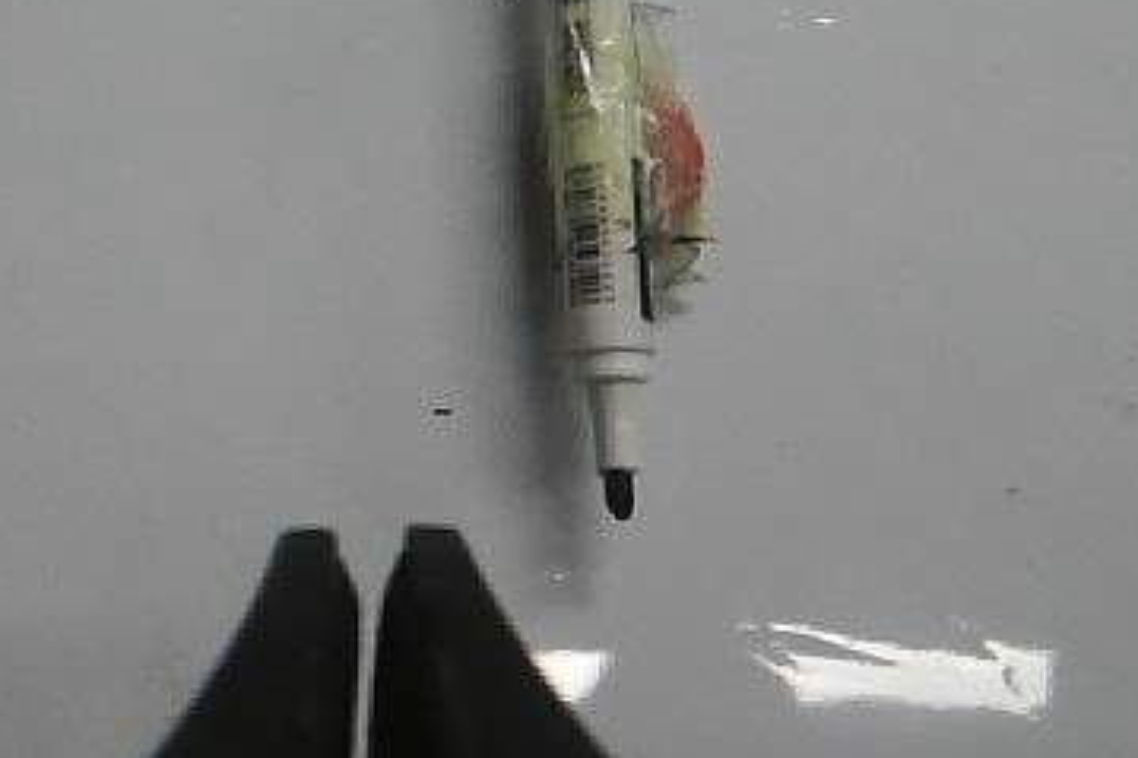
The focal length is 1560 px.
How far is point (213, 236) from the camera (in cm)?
27.7
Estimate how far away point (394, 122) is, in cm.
28.4
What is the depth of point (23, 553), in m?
0.260
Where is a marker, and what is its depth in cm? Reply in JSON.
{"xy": [597, 77], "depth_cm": 26.1}
